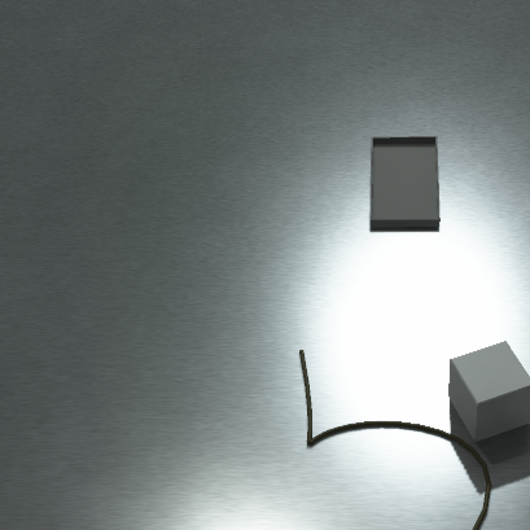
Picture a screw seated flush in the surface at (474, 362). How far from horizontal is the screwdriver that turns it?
90 deg
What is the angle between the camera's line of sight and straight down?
44 deg
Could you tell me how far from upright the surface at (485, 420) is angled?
0 deg
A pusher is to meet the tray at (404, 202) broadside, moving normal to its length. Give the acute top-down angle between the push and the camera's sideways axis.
9 deg
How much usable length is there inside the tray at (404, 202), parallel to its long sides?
5 inches
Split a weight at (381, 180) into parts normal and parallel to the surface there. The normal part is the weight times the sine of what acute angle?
90 deg
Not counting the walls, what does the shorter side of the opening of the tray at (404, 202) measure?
3 inches
